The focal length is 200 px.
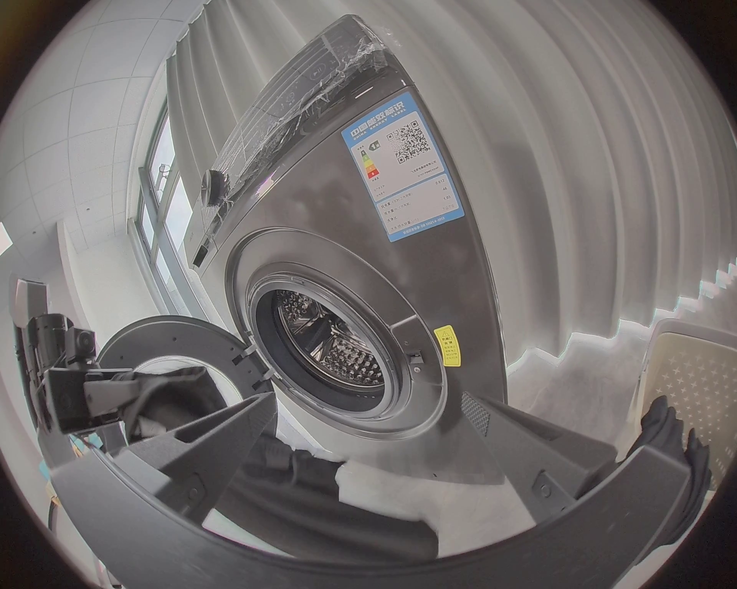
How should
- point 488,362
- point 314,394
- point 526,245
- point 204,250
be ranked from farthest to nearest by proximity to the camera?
point 526,245, point 314,394, point 204,250, point 488,362

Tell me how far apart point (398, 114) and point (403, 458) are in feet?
1.911

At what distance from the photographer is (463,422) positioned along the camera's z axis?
0.796 ft

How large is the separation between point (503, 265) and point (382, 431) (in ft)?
1.737

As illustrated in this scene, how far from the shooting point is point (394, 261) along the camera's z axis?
181 millimetres

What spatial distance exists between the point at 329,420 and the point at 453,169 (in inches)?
21.11

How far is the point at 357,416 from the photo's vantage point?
1.204 feet

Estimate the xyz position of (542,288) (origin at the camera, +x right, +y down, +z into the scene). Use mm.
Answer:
(541, -17, 500)

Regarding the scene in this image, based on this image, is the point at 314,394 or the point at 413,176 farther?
the point at 314,394

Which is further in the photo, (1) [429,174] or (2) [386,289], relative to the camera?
(2) [386,289]

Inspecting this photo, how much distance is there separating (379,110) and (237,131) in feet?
0.667

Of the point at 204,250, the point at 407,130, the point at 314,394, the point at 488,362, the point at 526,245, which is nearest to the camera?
the point at 407,130

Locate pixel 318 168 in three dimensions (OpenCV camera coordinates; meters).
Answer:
(-0.048, -0.119, 0.167)

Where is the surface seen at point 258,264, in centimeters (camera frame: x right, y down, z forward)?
(-17.2, -4.7, 28.4)

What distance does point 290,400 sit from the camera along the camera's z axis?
486 mm

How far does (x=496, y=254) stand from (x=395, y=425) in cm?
49.6

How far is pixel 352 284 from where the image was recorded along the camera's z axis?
22.3 cm

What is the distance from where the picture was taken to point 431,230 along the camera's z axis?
15.4cm

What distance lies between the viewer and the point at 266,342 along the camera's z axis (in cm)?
40.3

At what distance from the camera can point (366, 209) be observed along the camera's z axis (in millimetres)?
168

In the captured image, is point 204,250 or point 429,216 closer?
point 429,216

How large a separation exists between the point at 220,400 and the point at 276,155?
48.6cm

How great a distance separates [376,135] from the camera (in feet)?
0.441
